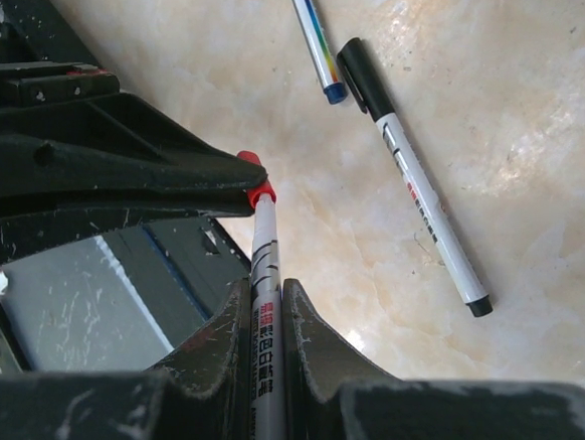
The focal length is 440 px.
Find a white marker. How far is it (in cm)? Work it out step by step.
Pixel: (359, 70)
Endpoints: (346, 45), (481, 316)
Size in pixels = √((481 - 346)² + (316 - 45)²) = 303 px
Actual size ≈ 14.0 cm
Depth = focal length · actual size / size in pixels = 440 · 14.0 / 303 = 20.3 cm
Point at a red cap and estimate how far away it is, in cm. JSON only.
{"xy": [263, 189], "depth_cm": 18.1}
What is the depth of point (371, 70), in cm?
20.6
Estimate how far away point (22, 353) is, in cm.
59.5
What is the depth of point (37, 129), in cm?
16.4
